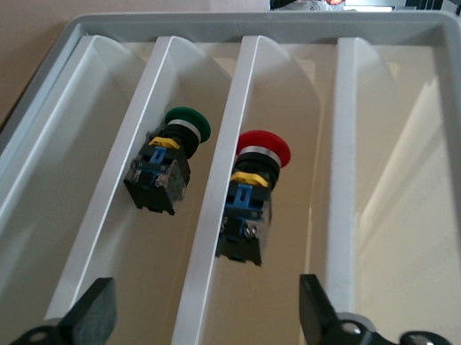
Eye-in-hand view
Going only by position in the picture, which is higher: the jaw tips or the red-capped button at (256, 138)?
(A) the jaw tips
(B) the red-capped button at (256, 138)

(B)

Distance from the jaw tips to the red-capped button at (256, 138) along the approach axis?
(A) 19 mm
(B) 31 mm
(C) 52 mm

(C)

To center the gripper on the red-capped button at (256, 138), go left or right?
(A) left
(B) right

(B)

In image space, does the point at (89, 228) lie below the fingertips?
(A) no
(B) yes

(A)

